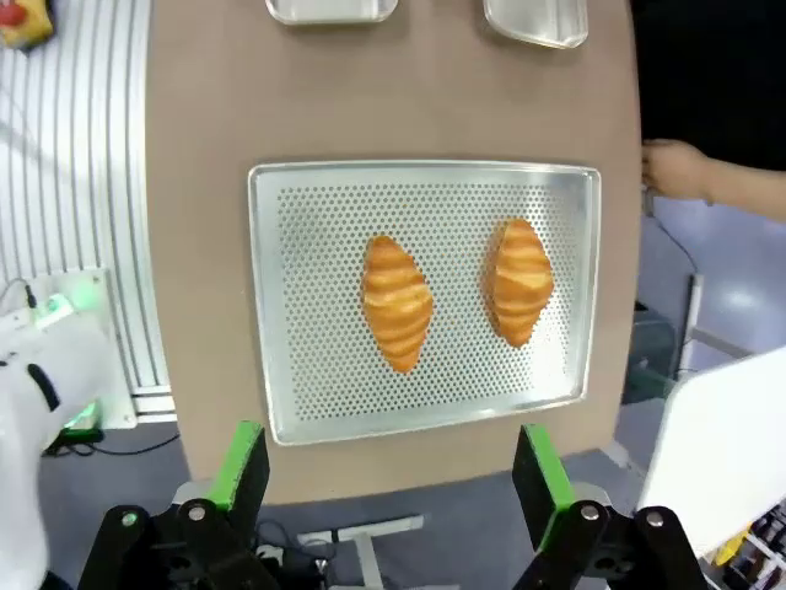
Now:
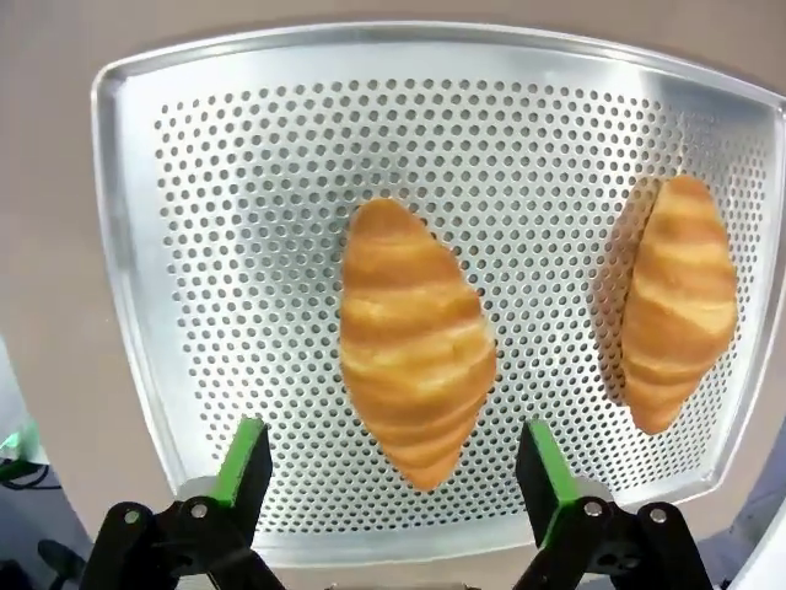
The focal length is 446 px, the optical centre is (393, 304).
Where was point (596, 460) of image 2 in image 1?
[489, 364]
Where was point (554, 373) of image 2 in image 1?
[461, 316]
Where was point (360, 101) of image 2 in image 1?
[372, 194]
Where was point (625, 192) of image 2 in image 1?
[489, 228]
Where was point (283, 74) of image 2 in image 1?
[339, 180]
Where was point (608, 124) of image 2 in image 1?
[480, 198]
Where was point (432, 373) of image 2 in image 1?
[406, 303]
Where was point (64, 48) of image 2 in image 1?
[221, 150]
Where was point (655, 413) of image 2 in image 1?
[515, 333]
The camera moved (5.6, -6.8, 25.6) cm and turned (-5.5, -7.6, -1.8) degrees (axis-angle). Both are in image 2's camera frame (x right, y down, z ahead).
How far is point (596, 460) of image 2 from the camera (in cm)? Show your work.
Match in image 1: (489, 364)
Lens distortion: too large to triangulate
Depth by eye ≈ 25.7 cm
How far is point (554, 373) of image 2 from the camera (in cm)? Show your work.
Match in image 1: (461, 316)
Lens distortion: too large to triangulate
Depth by eye ≈ 23.3 cm
